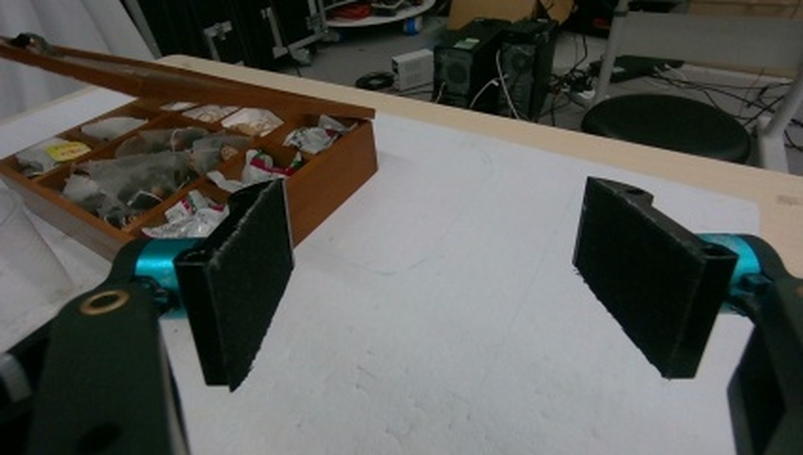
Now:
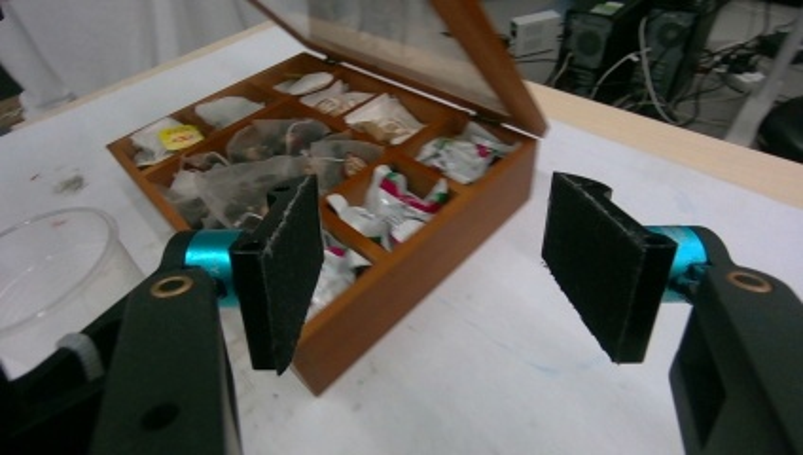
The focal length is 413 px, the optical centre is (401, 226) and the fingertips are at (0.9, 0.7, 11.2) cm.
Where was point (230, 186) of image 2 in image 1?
[120, 178]
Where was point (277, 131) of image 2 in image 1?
[162, 138]
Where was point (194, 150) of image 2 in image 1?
[82, 159]
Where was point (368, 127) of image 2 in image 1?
[241, 128]
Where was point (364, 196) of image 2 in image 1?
[241, 173]
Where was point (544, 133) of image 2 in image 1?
[374, 116]
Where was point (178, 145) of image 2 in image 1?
[67, 157]
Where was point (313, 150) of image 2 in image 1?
[194, 147]
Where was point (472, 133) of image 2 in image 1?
[324, 123]
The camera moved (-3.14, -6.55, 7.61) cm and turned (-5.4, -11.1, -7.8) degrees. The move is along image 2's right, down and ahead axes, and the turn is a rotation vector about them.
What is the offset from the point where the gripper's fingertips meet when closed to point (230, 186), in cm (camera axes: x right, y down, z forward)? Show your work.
Match in image 1: (120, 178)
Lens distortion: small
Corrected for the turn = (120, 178) rotated by (5.4, 11.1, 7.8) degrees = (231, 115)
Shift in y = 115 - 186 = -71 px
Pixels from centre = 115 - 226 = -111 px
Depth = (focal length × move down - pixels from centre × move ahead) / shift = (413 × (-6.55) - (-111) × 7.61) / (-71) = (-2705.15 - (-844.71)) / (-71) = -1860.44 / (-71) = 26.2 cm
Right of the camera = (x - centre x) × depth / focal length = (230 - 401) × 26.2 / 413 = -10.8 cm
Down from the camera = (y - centre y) × depth / focal length = (186 - 226) × 26.2 / 413 = -2.5 cm
Offset = (right, down, depth) - fingertips = (-10.8, -2.5, 26.2) - (0.9, 0.7, 11.2) = (-11.7, -3.2, 15.0) cm
Would the fingertips close on that exact spot? no
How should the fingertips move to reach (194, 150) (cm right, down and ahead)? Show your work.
Match in image 1: (82, 159)
Lens distortion: small
Corrected for the turn = (82, 159) rotated by (5.4, 11.1, 7.8) degrees = (202, 94)
Shift in y = 94 - 150 = -56 px
Pixels from centre = 94 - 226 = -132 px
Depth = (focal length × move down - pixels from centre × move ahead) / shift = (413 × (-6.55) - (-132) × 7.61) / (-56) = (-2705.15 - (-1004.52)) / (-56) = -1700.63 / (-56) = 30.4 cm
Right of the camera = (x - centre x) × depth / focal length = (194 - 401) × 30.4 / 413 = -15.2 cm
Down from the camera = (y - centre y) × depth / focal length = (150 - 226) × 30.4 / 413 = -5.6 cm
Offset = (right, down, depth) - fingertips = (-15.2, -5.6, 30.4) - (0.9, 0.7, 11.2) = (-16.1, -6.3, 19.2) cm
Would the fingertips close on that exact spot? no
